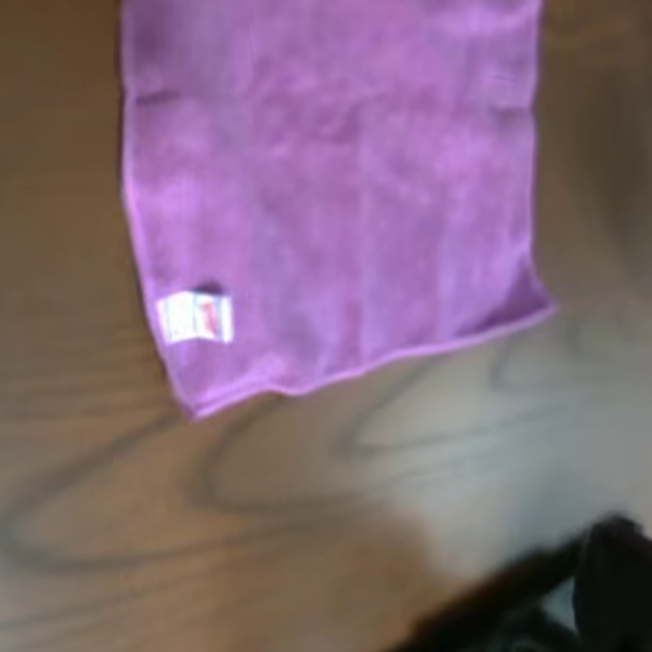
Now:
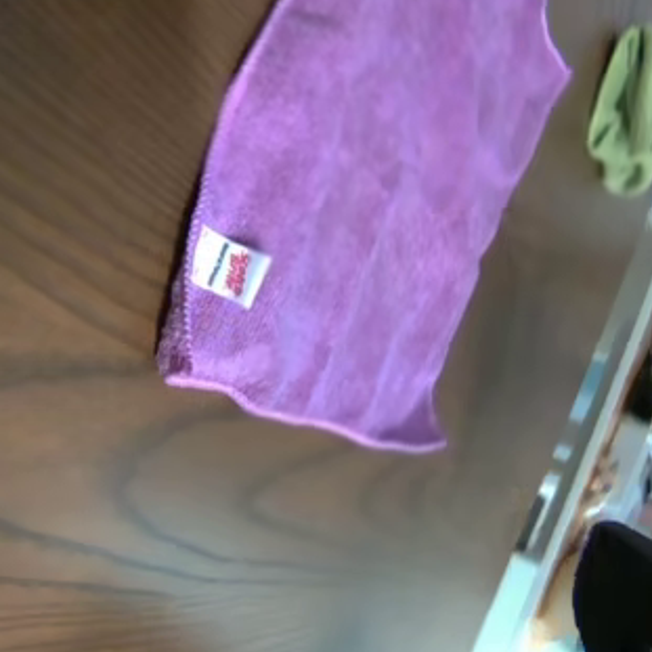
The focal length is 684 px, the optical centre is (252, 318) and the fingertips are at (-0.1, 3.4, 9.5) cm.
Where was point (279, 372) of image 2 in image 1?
[315, 346]
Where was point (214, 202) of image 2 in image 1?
[160, 276]
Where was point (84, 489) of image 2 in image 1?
[175, 511]
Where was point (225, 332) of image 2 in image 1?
[227, 360]
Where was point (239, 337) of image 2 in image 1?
[240, 359]
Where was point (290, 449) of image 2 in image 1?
[372, 389]
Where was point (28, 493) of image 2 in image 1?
[130, 534]
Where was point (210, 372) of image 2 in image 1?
[234, 388]
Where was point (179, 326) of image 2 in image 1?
[173, 385]
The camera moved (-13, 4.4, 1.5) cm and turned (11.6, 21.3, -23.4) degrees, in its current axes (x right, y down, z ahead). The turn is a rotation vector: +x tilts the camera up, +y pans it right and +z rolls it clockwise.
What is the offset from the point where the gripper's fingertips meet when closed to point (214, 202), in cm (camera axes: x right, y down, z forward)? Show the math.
In image 1: (160, 276)
Lens distortion: small
Corrected for the turn = (160, 276) rotated by (-11.6, -21.3, 23.4) degrees = (-121, 322)
Parallax in x = -121 - 214 = -335 px
Pixels from centre = -121 - 252 = -373 px
Depth = (focal length * move right - pixels from centre * move ahead) / parallax = (684 * (-13) - (-373) * 1.5) / (-335) = (-8892 - (-559.5)) / (-335) = -8332.5 / (-335) = 24.9 cm
Right of the camera = (x - centre x) * depth / focal length = (214 - 252) * 24.9 / 684 = -1.4 cm
Down from the camera = (y - centre y) * depth / focal length = (202 - 318) * 24.9 / 684 = -4.2 cm
Offset = (right, down, depth) - fingertips = (-1.4, -4.2, 24.9) - (-0.1, 3.4, 9.5) = (-1.3, -7.6, 15.4) cm
Between the fingers? no
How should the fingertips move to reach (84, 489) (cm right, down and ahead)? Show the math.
In image 1: (175, 511)
Lens distortion: small
Corrected for the turn = (175, 511) rotated by (-11.6, -21.3, 23.4) degrees = (-246, 593)
Parallax in x = -246 - 84 = -330 px
Pixels from centre = -246 - 252 = -498 px
Depth = (focal length * move right - pixels from centre * move ahead) / parallax = (684 * (-13) - (-498) * 1.5) / (-330) = (-8892 - (-747)) / (-330) = -8145 / (-330) = 24.7 cm
Right of the camera = (x - centre x) * depth / focal length = (84 - 252) * 24.7 / 684 = -6.1 cm
Down from the camera = (y - centre y) * depth / focal length = (489 - 318) * 24.7 / 684 = 6.2 cm
Offset = (right, down, depth) - fingertips = (-6.1, 6.2, 24.7) - (-0.1, 3.4, 9.5) = (-6.0, 2.8, 15.2) cm
Between the fingers? no
